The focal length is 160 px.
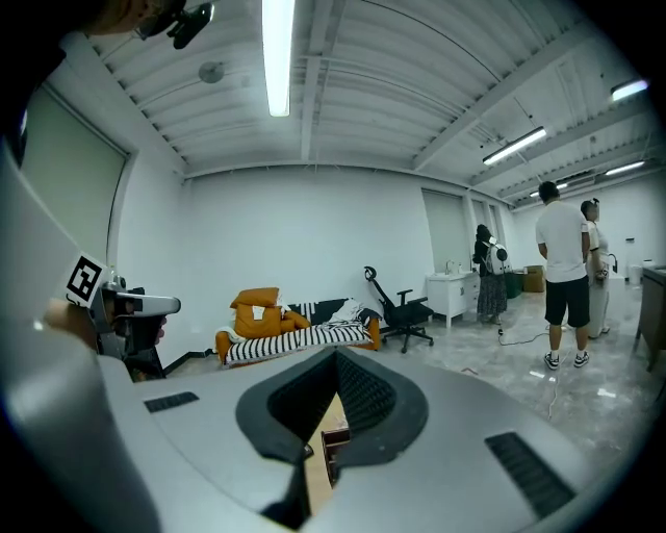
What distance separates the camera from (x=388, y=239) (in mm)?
2376

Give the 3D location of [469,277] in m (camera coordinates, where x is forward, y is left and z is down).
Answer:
(2.170, -2.264, 0.159)

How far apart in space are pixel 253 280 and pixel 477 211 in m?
5.042

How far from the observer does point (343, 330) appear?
163.6 centimetres

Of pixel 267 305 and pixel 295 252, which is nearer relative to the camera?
pixel 267 305

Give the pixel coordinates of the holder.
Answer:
(336,447)

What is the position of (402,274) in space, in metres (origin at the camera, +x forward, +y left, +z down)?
(2.392, -1.066, 0.101)

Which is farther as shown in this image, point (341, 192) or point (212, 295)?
point (341, 192)

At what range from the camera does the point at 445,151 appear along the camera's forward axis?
196.8 centimetres

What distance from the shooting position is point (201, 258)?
5.902ft

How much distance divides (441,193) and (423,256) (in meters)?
1.678

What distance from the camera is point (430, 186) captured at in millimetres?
2677

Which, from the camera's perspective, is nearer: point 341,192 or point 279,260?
point 279,260

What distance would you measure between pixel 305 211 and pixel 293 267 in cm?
79.9

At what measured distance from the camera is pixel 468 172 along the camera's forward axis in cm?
247.5

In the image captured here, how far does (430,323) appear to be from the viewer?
2357 millimetres

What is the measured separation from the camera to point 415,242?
97.79 inches

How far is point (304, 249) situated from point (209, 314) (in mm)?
1623
